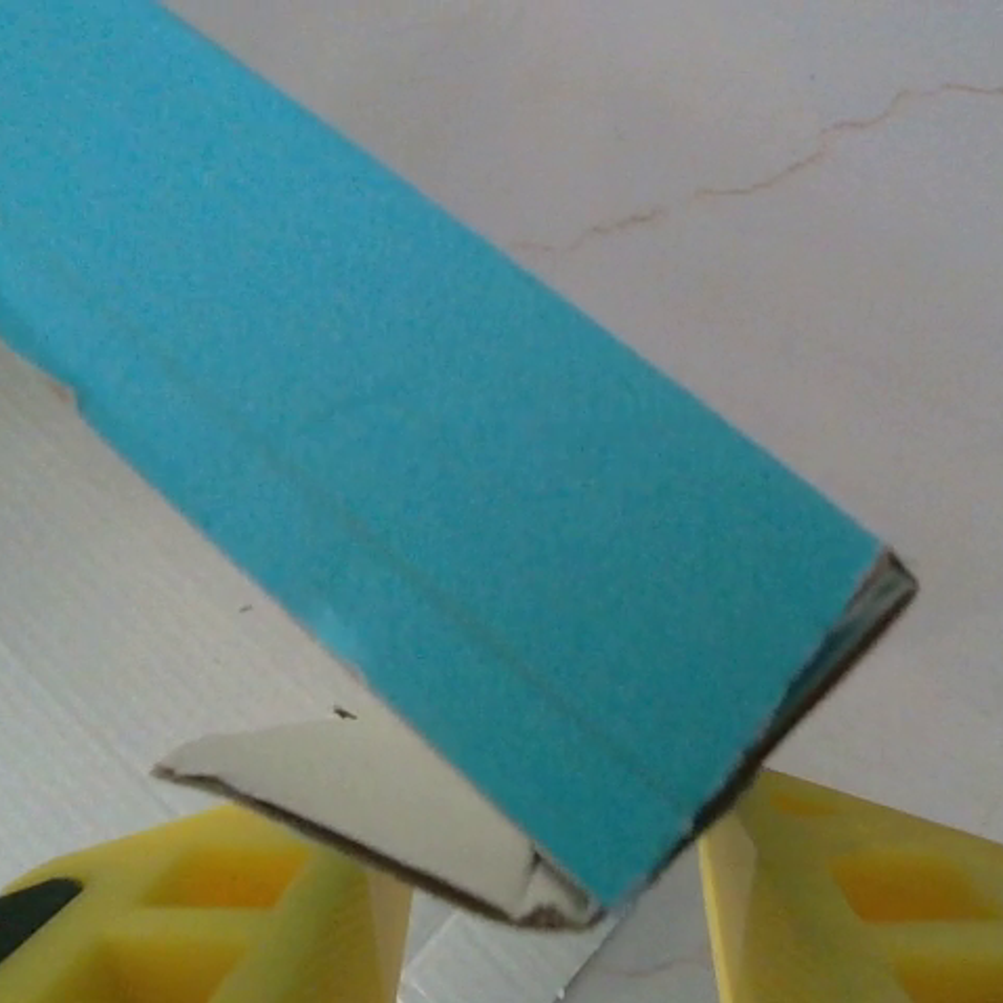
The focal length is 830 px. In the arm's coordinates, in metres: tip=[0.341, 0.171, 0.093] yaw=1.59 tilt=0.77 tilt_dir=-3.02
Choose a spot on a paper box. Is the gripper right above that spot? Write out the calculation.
Paper box: pixel (590, 596)
Where the gripper would land: (559, 798)
Offset right in the picture ≈ 0.006 m
Offset up in the picture ≈ 0.014 m
Picture right, in the arm's axes = (cos(yaw), sin(yaw)) = (cos(1.59), sin(1.59)) = (-0.019, 1.000)
Picture up, in the arm's axes = (-sin(yaw), cos(yaw)) = (-1.000, -0.019)
Move = offset right × picture right + offset up × picture up = 0.006 × (-0.019, 1.000) + 0.014 × (-1.000, -0.019) = (-0.014, 0.006) m
Goal = tip + move = (0.341, 0.171) + (-0.014, 0.006) = (0.327, 0.177) m
Length of the move = √((-0.014)² + 0.006²) = 0.015 m
Lined up (within 0.02 m)? 0.015 < 0.02, so yes
